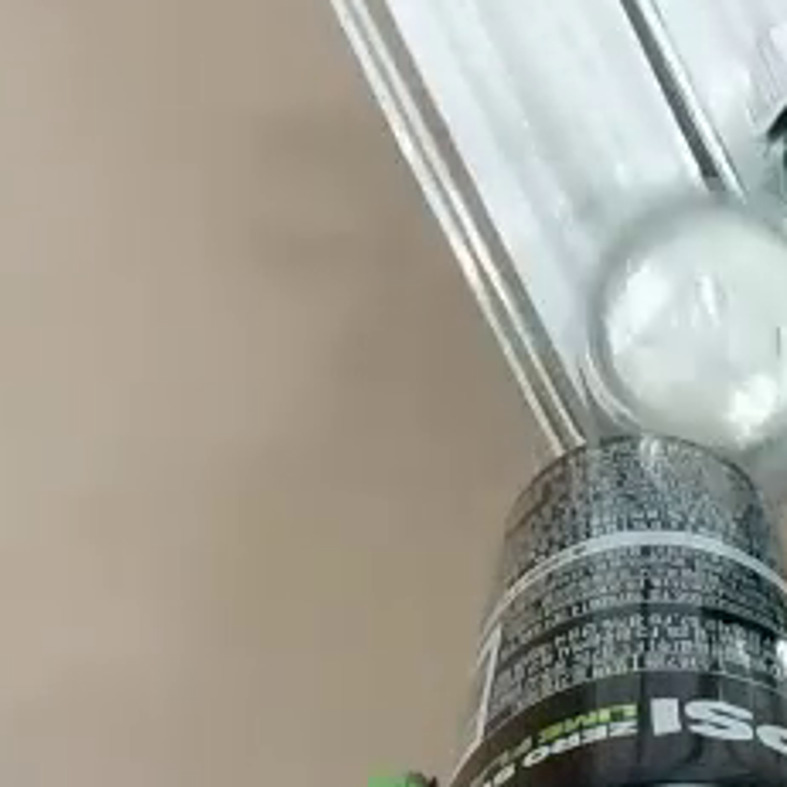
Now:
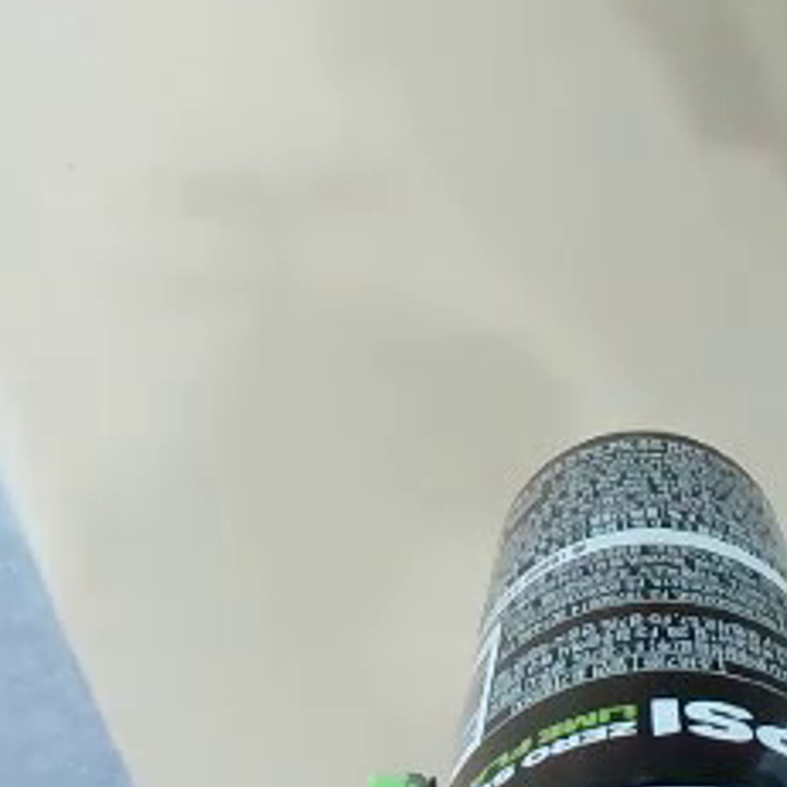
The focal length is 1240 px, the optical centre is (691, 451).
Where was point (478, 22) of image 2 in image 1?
out of view
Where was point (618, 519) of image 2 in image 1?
moved
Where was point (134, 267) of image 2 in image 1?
out of view
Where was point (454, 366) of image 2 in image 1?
out of view
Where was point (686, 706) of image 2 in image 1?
moved
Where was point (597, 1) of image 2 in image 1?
out of view
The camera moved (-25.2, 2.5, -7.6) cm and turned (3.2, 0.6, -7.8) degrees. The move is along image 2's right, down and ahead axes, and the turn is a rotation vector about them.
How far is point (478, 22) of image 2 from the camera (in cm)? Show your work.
In image 1: out of view, so can't triangulate
Depth ≈ 42.9 cm
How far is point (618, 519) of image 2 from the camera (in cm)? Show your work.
In image 1: it moved, so can't triangulate
Depth ≈ 18.6 cm
